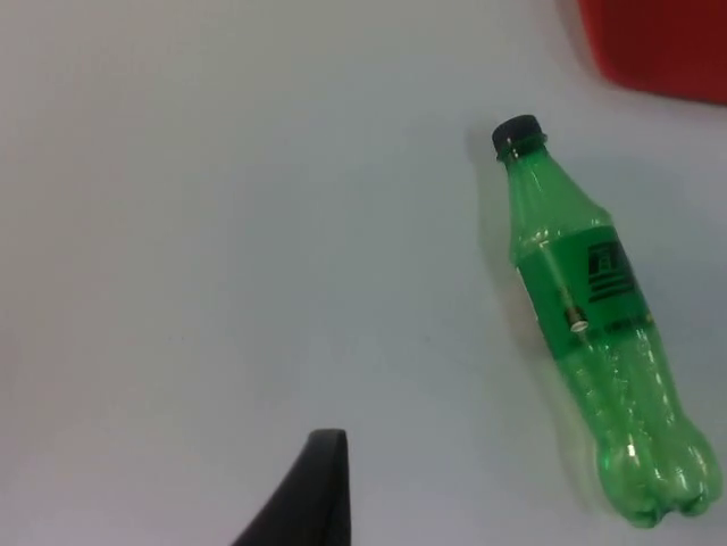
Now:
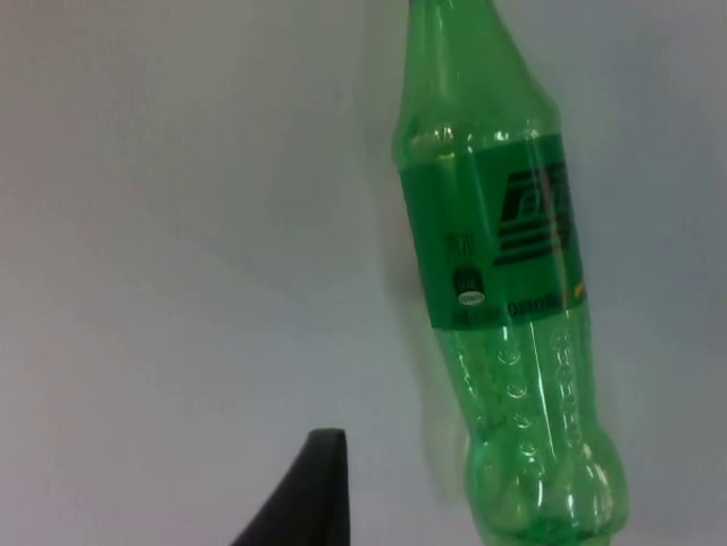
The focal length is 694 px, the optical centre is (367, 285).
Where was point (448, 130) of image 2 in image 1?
[544, 229]
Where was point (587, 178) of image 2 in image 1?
[641, 271]
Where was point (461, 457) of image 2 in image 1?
[593, 472]
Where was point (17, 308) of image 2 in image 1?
[287, 370]
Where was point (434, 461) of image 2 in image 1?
[572, 475]
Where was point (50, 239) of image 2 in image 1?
[305, 326]
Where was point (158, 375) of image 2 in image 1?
[374, 412]
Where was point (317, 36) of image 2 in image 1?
[450, 201]
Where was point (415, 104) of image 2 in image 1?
[520, 223]
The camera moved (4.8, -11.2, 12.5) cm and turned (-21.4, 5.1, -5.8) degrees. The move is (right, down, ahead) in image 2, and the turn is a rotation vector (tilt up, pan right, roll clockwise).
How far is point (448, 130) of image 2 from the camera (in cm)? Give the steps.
Match in image 1: (544, 229)
Lens distortion: small
Without the rotation = (544, 229) rotated by (21.4, -5.1, 5.8) degrees = (513, -32)
Parallax in y = -32 - 130 = -162 px
Pixels from centre = -32 - 285 = -317 px
Depth = (focal length * move down - pixels from centre * move ahead) / parallax = (694 * (-11.2) - (-317) * 12.5) / (-162) = (-7772.8 - (-3962.5)) / (-162) = -3810.3 / (-162) = 23.5 cm
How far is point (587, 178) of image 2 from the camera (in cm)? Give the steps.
Match in image 1: (641, 271)
Lens distortion: small
Without the rotation = (641, 271) rotated by (21.4, -5.1, 5.8) degrees = (602, 29)
Parallax in y = 29 - 178 = -149 px
Pixels from centre = 29 - 285 = -256 px
Depth = (focal length * move down - pixels from centre * move ahead) / parallax = (694 * (-11.2) - (-256) * 12.5) / (-149) = (-7772.8 - (-3200)) / (-149) = -4572.8 / (-149) = 30.7 cm
